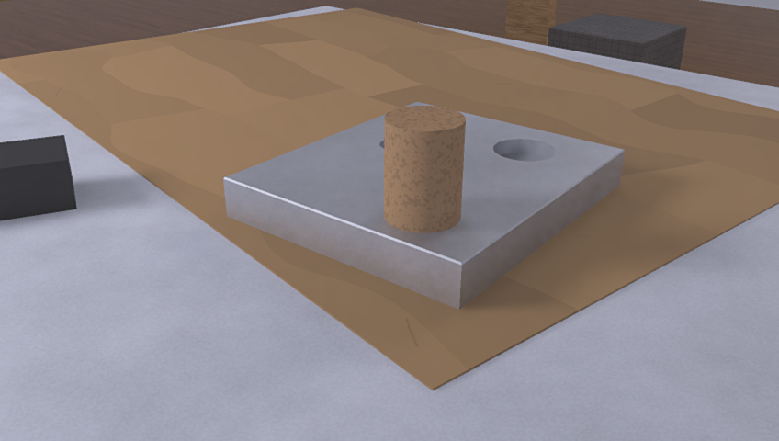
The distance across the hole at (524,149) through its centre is 0.024 m.
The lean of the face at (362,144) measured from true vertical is 90 degrees.
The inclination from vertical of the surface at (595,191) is 0 degrees.
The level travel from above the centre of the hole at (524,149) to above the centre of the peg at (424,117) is 0.071 m.
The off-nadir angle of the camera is 64 degrees.
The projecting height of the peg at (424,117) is 0.031 m.
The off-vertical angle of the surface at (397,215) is 0 degrees.
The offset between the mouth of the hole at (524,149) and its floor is 0.006 m.
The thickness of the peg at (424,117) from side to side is 0.024 m.
